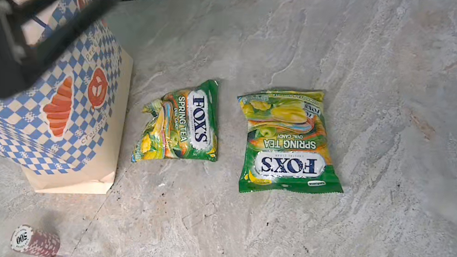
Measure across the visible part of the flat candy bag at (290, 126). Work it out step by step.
Physical size ≈ 15.3 cm
Opposite edges: (290, 89), (291, 191)
Size in the image = √((291 − 290)² + (191 − 89)²) = 102 px
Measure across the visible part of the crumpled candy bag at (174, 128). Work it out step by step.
Physical size ≈ 11.1 cm
Opposite edges: (174, 91), (175, 158)
Size in the image = √((175 − 174)² + (158 − 91)²) = 67 px
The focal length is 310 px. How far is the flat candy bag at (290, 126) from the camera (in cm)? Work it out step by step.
Distance = focal length × physical size / size in the image = 310 × 15.3 / 102 = 46.5 cm
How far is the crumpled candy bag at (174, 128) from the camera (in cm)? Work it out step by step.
Distance = focal length × physical size / size in the image = 310 × 11.1 / 67 = 51.4 cm
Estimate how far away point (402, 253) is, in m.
0.395
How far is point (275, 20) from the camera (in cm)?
59.8
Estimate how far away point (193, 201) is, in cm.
49.7
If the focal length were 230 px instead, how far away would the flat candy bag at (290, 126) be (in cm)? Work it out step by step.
Distance = focal length × physical size / size in the image = 230 × 15.3 / 102 = 34.5 cm
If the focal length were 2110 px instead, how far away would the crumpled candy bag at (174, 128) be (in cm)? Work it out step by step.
Distance = focal length × physical size / size in the image = 2110 × 11.1 / 67 = 349.6 cm
